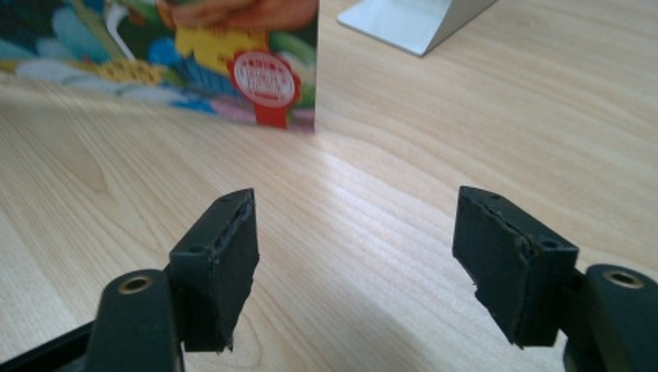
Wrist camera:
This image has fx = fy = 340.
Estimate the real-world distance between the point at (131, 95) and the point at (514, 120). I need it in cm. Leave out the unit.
23.6
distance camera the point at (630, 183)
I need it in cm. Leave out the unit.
16.7
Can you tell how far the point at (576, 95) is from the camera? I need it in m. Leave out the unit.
0.209
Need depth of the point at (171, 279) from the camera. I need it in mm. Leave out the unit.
65
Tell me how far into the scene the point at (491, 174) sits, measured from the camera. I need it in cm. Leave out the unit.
17.3
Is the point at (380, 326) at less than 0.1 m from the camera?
no
